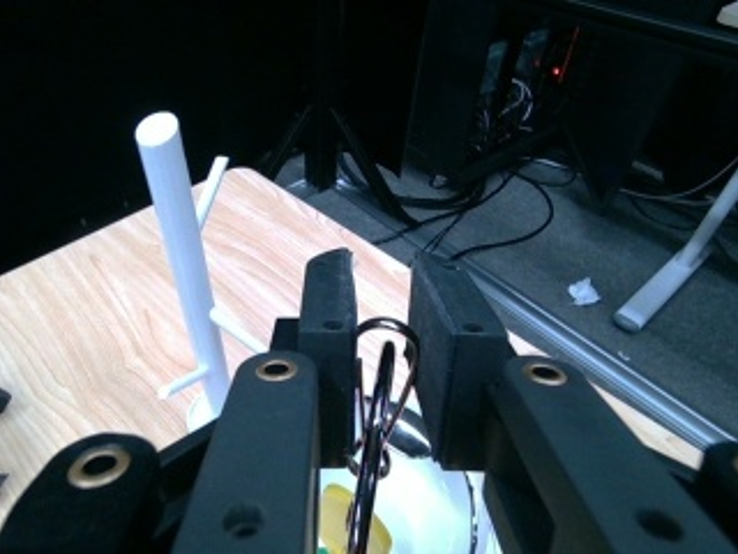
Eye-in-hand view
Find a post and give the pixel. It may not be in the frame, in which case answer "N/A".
(185, 261)
